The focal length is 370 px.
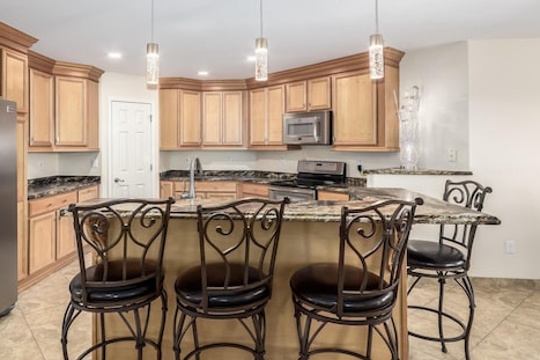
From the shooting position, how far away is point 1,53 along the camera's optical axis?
286 centimetres

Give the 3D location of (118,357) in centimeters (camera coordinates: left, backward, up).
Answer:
(86, -211, -100)

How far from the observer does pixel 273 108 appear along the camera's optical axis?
5.15 m

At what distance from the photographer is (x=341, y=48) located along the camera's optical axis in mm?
3852

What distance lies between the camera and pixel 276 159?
563 cm

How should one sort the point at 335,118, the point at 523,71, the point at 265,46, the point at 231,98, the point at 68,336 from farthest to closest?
1. the point at 231,98
2. the point at 335,118
3. the point at 523,71
4. the point at 68,336
5. the point at 265,46

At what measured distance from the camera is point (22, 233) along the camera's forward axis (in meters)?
3.24

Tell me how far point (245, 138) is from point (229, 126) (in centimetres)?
29

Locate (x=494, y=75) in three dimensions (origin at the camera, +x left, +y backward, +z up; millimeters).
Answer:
(-2105, -3703, 994)

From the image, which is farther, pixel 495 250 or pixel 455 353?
pixel 495 250

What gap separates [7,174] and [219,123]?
311cm

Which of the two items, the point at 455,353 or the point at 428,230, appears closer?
the point at 455,353

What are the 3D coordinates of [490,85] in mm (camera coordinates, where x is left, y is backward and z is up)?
(-2073, -3707, 908)

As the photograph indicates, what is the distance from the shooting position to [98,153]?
4705 millimetres

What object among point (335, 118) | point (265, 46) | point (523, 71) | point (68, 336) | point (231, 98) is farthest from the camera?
point (231, 98)

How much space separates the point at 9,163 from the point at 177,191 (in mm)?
2605

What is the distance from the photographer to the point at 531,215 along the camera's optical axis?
12.4 ft

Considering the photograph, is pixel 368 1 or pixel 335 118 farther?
pixel 335 118

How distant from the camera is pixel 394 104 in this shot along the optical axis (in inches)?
165

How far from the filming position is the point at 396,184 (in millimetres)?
3818

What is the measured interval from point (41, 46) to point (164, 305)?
3077 millimetres

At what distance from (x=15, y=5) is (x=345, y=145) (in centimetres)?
345

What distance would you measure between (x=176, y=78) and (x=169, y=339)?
154 inches
